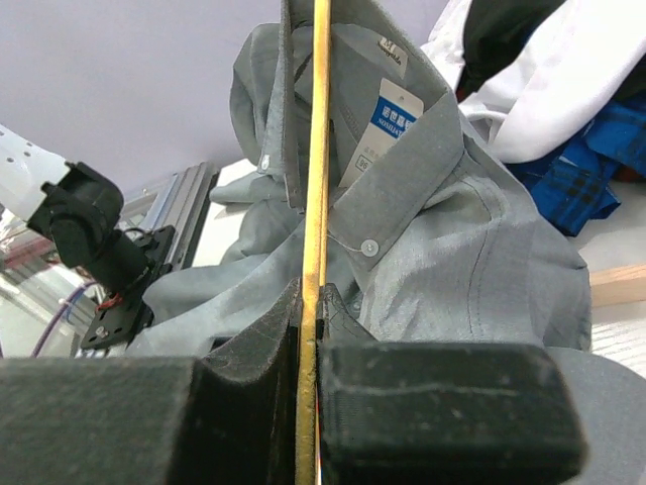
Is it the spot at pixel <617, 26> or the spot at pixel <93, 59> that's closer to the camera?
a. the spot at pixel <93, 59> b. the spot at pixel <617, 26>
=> b.
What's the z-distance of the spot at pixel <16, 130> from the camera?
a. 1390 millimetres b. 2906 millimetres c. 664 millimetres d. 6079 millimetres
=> c.
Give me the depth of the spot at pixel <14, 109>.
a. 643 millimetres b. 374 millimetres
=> a.
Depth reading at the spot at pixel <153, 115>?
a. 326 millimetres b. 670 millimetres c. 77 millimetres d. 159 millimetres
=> b.
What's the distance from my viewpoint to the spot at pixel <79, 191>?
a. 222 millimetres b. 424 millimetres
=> b.
